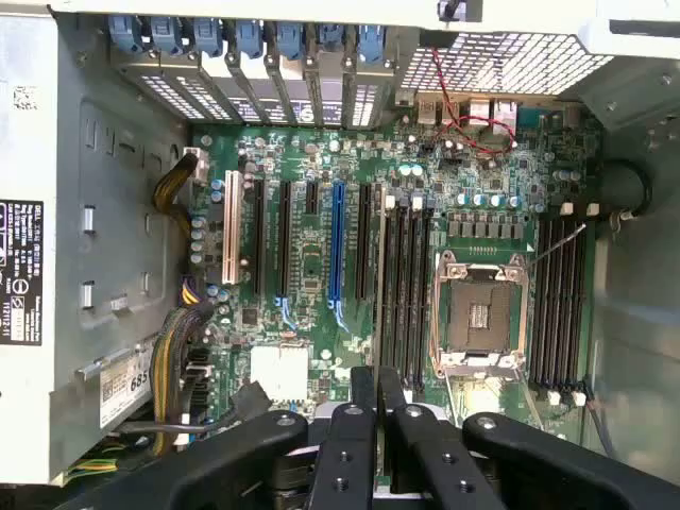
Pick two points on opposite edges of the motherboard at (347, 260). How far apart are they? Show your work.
Physical size ≈ 31.9 cm
Endpoints: (190, 251), (591, 276)
Size in pixels = √((591 − 190)² + (276 − 251)²) = 402 px
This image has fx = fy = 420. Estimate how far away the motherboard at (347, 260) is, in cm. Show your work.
Distance = focal length × physical size / size in pixels = 420 × 31.9 / 402 = 33.3 cm
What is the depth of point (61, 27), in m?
0.18
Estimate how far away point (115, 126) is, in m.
0.23
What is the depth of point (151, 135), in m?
0.27
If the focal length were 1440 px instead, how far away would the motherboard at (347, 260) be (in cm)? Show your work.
Distance = focal length × physical size / size in pixels = 1440 × 31.9 / 402 = 114.3 cm
